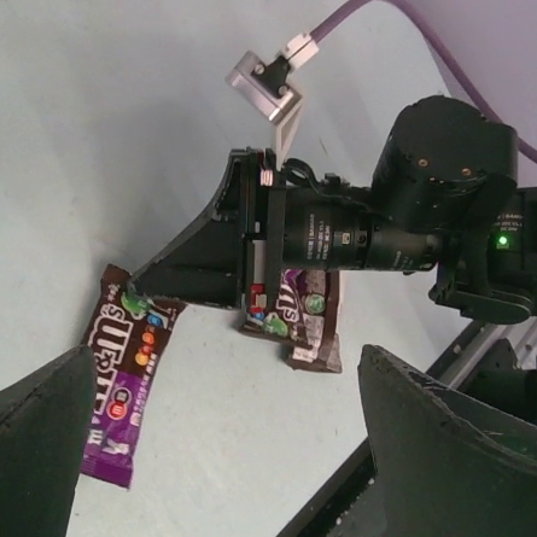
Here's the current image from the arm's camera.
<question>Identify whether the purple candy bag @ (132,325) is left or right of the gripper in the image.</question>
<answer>Left.</answer>
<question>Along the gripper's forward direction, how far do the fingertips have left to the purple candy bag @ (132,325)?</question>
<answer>127 mm.</answer>
